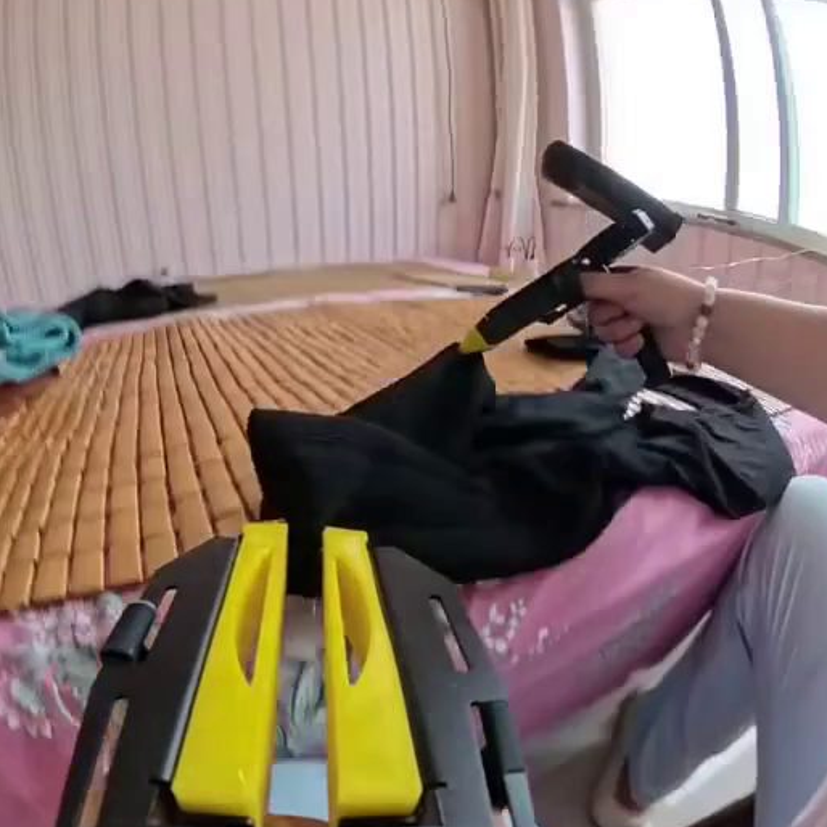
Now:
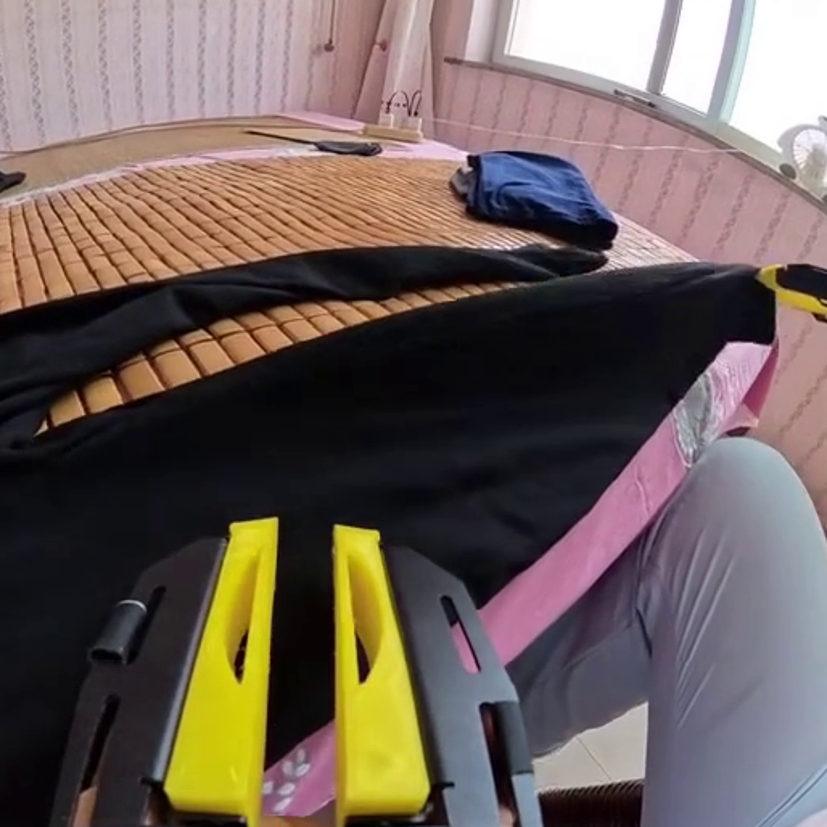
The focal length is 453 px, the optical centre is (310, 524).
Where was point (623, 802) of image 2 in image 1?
[735, 815]
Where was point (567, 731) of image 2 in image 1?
[686, 769]
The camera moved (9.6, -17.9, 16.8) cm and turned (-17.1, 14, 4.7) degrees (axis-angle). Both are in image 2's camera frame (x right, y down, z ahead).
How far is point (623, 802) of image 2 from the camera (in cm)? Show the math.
Match in image 1: (735, 815)
Lens distortion: too large to triangulate
Depth by eye ≈ 49.1 cm
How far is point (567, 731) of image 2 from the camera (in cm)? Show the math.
Match in image 1: (686, 769)
Lens distortion: too large to triangulate
Depth by eye ≈ 68.2 cm
